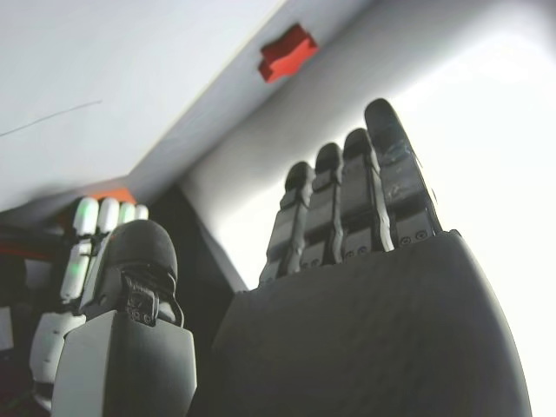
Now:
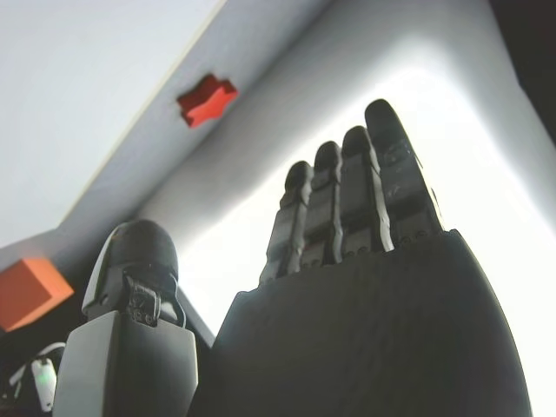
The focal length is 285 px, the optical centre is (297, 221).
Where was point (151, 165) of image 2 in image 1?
[218, 121]
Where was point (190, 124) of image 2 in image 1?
[267, 78]
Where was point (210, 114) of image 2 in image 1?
[288, 69]
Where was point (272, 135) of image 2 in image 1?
[340, 98]
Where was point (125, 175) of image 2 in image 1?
[195, 128]
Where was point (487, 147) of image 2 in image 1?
out of view
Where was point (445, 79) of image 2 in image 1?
[540, 47]
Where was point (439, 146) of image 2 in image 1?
[522, 120]
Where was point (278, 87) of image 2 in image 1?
[354, 46]
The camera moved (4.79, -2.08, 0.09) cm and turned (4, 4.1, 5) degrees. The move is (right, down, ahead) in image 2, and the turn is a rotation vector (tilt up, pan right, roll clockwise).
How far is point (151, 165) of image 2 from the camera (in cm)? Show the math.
In image 1: (218, 121)
Lens distortion: small
Without the rotation = (218, 121) rotated by (-4, -4.1, -5) degrees = (190, 149)
Parallax in x = 190 − 151 = 39 px
Pixels from centre = 190 − 297 = -107 px
Depth = (focal length × move right − pixels from centre × move ahead) ÷ parallax = (285 × 4.79 − (-107) × 0.09) ÷ 39 = (1365.15 − (-9.63)) ÷ 39 = 1374.78 ÷ 39 = 35.3 cm
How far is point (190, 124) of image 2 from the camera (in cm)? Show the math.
In image 1: (267, 78)
Lens distortion: small
Without the rotation = (267, 78) rotated by (-4, -4.1, -5) degrees = (236, 105)
Parallax in x = 236 − 190 = 46 px
Pixels from centre = 236 − 297 = -61 px
Depth = (focal length × move right − pixels from centre × move ahead) ÷ parallax = (285 × 4.79 − (-61) × 0.09) ÷ 46 = (1365.15 − (-5.49)) ÷ 46 = 1370.64 ÷ 46 = 29.8 cm
